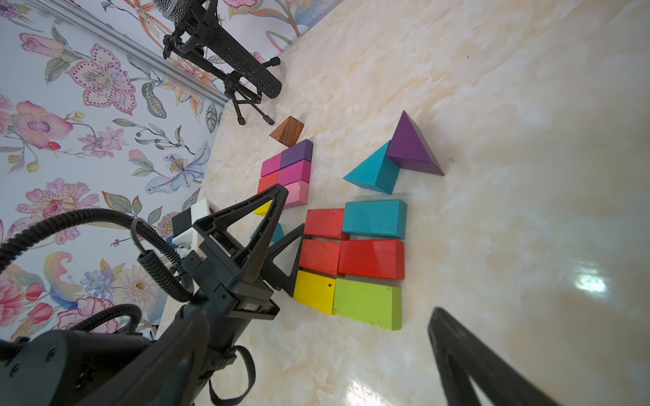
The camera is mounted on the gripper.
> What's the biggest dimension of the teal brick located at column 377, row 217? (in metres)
0.059 meters
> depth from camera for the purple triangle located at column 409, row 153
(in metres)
0.186 meters
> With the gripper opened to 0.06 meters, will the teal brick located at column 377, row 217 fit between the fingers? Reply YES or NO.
YES
